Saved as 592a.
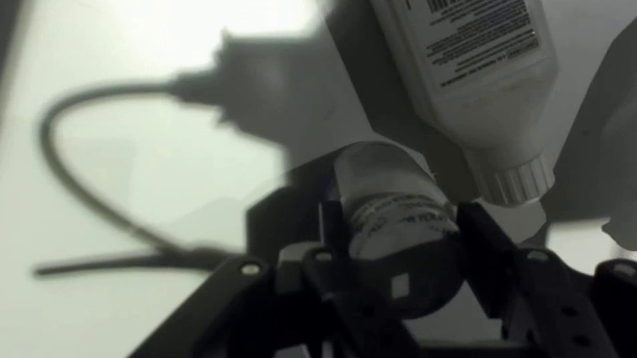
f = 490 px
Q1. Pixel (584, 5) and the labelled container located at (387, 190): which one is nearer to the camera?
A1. labelled container located at (387, 190)

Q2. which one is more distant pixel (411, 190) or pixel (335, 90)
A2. pixel (335, 90)

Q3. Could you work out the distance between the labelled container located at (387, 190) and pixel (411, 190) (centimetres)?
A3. 0.8

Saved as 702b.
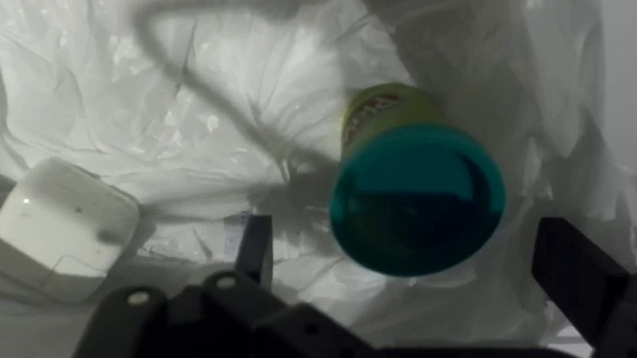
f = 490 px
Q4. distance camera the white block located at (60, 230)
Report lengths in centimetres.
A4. 18.4

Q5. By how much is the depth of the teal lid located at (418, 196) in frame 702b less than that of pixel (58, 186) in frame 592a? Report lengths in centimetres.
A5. 7.7

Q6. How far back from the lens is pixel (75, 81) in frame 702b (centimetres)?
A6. 18.0

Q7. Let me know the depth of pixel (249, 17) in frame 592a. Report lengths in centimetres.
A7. 21.3

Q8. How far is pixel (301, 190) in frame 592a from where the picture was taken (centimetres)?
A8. 23.7

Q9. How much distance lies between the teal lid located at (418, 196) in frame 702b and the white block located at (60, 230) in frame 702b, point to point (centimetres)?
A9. 13.3

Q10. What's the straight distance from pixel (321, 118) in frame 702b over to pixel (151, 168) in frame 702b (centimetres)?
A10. 7.3

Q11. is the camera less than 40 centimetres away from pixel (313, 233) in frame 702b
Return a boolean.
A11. true

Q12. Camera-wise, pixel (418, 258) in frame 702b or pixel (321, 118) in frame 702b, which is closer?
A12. pixel (418, 258) in frame 702b

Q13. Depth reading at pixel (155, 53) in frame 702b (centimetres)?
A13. 17.6

